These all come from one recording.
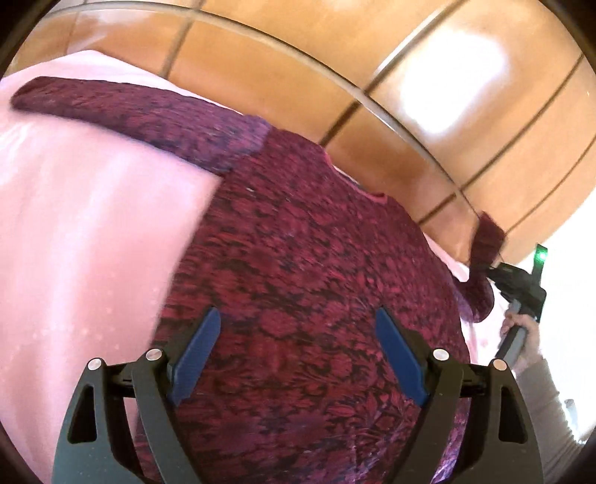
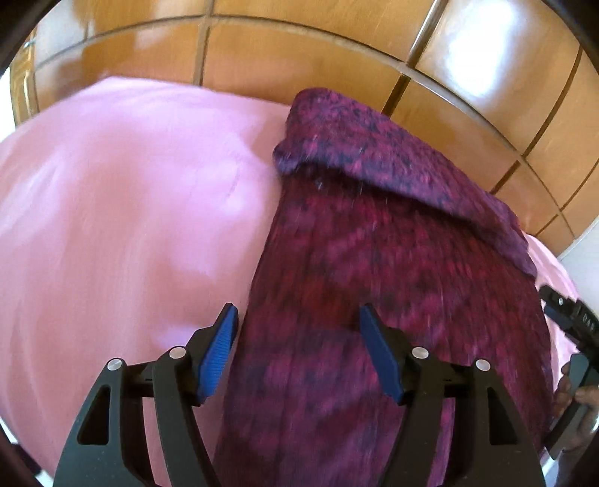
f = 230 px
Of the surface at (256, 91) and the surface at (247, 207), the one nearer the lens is the surface at (247, 207).
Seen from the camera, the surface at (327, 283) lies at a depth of 5 inches.
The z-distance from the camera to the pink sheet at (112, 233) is 5 inches.
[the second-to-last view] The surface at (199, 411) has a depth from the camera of 4 inches.
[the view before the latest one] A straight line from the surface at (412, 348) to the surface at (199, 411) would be 4 inches long.
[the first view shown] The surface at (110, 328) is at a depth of 4 inches.
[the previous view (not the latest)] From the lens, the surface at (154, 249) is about 6 inches away.
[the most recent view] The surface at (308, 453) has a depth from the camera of 3 inches.
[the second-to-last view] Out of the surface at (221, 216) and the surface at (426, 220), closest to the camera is the surface at (221, 216).
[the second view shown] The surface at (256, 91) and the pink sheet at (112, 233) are 15 inches apart.
